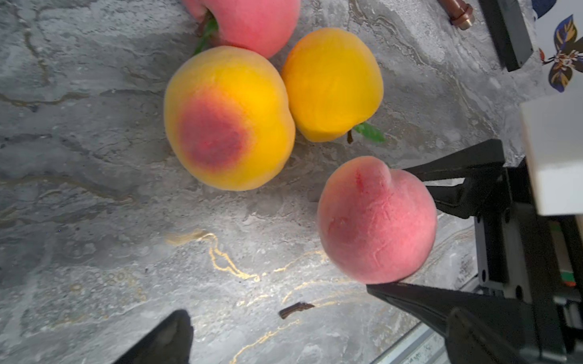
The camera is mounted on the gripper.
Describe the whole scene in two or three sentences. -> Four peach-like fruits, two pink and two mainly yellow, are seen against a grey surface with gold and white veins. A black gripper reaches in from the right with its jaws around one of the pink fruits. A small dark brown piece lies on the surface below, and a brown cylindrical object and a leaf-patterned item show near the top right.
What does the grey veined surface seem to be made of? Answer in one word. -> Marble
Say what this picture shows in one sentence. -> A black gripper is at a pink peach on a grey veined surface, with three other peach-like fruits nearby.
The table at (68, 196) and the pink-red peach at (372, 218): distance? [centimetres] Return JSON. -> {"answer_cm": 17.6}
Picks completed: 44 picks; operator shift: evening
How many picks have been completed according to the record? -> 44 picks
